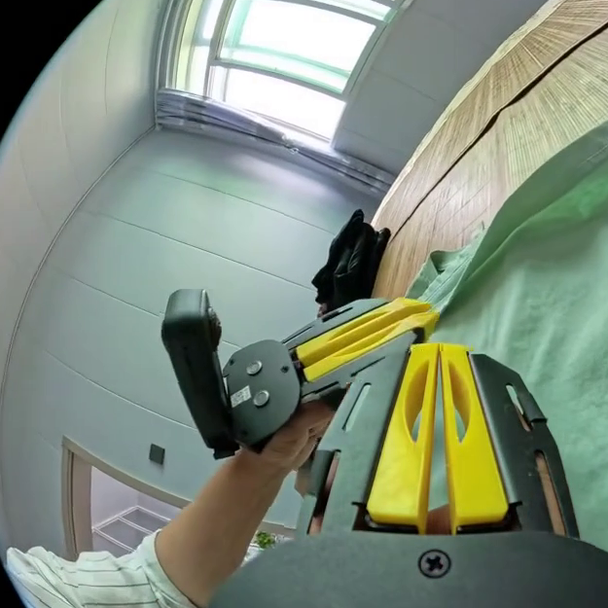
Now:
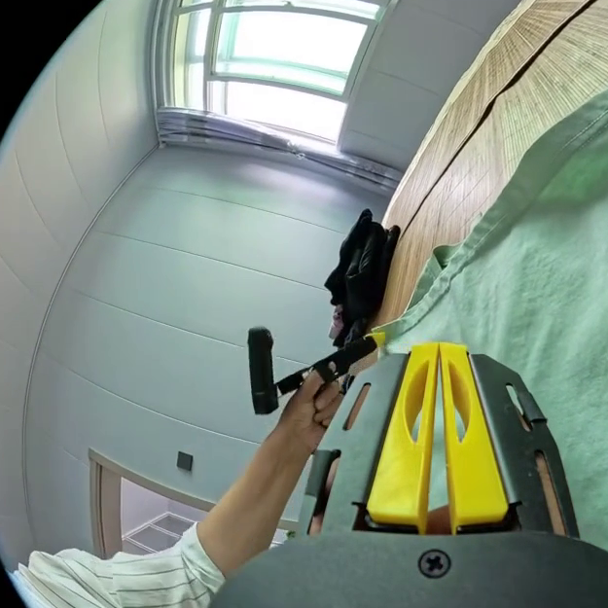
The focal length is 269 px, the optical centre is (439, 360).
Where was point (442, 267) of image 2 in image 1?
[438, 271]
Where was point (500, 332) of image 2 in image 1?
[502, 335]
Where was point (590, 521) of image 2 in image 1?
[595, 510]
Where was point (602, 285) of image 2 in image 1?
[605, 297]
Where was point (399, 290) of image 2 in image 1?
[388, 291]
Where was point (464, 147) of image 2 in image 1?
[464, 156]
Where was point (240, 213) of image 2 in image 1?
[229, 204]
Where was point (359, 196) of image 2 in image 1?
[348, 195]
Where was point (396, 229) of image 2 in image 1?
[386, 231]
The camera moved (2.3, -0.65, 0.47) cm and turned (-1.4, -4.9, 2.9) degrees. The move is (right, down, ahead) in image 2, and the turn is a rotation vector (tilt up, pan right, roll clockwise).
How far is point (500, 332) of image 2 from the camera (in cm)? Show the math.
Match in image 1: (502, 335)
Lens distortion: small
Without the rotation = (502, 335) rotated by (1.4, 4.9, -2.9) degrees = (525, 324)
Parallax in x = 525 − 500 = 25 px
Pixels from centre = 525 − 439 = 86 px
Depth = (focal length × move right − pixels from centre × move ahead) / parallax = (269 × 2.3 − 86 × 0.47) / 25 = (618.7 − 40.42) / 25 = 578.28 / 25 = 23.1 cm
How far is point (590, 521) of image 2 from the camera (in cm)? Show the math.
Match in image 1: (595, 510)
Lens distortion: too large to triangulate
Depth by eye ≈ 10.9 cm
